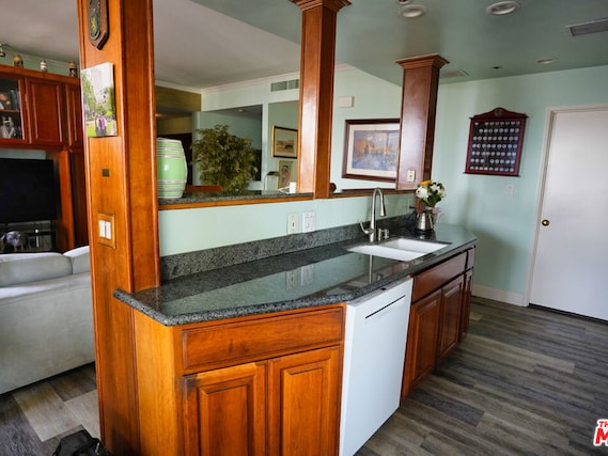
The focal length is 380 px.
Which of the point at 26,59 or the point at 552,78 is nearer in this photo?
the point at 552,78

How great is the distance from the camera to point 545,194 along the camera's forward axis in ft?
12.5

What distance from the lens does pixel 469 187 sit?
4190mm

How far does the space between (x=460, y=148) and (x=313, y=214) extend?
2692 millimetres

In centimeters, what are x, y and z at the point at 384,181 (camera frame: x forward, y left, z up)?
(462, -98, 58)

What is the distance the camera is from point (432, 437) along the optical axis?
2011mm

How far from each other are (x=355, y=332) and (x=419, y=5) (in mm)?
1972

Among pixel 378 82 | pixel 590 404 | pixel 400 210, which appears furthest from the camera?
pixel 378 82

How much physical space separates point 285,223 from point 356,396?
933mm

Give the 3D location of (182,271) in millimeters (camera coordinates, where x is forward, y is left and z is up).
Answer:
(1597, 517, -186)

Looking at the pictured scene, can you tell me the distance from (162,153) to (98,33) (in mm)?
457

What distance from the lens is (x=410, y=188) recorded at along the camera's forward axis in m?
3.45

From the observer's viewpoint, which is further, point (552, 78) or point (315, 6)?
point (552, 78)

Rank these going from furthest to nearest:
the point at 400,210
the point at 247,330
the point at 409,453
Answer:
the point at 400,210
the point at 409,453
the point at 247,330

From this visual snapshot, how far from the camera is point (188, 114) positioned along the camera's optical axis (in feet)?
23.5

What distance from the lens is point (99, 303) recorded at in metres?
1.57

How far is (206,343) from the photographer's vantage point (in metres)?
1.24

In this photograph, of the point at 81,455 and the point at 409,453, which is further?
the point at 409,453

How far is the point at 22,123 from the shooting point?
172 inches

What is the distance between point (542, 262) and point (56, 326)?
4297 mm

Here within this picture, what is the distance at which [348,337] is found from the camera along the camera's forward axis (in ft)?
5.10

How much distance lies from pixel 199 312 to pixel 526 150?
3.83 m

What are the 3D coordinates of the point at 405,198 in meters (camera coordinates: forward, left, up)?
(3.34, -0.90, 0.27)
